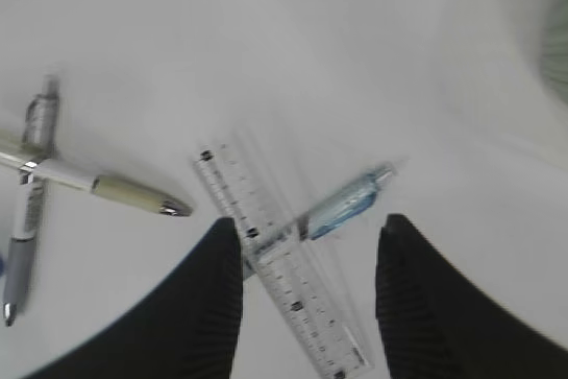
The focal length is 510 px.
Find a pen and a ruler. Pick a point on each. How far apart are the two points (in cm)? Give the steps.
Pen: at (43, 109), depth ≈ 29.3 cm
Ruler: at (277, 255), depth ≈ 28.5 cm
Offset in the image plane ≈ 15.7 cm
Depth offset = 29.3 − 28.5 = 0.8 cm
Total distance = √(offset in the image plane² + depth offset²) = √(15.7² + 0.8²) = 15.7 cm
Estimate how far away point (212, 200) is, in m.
0.296
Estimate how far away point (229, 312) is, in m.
0.105
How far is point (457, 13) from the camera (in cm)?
27.4
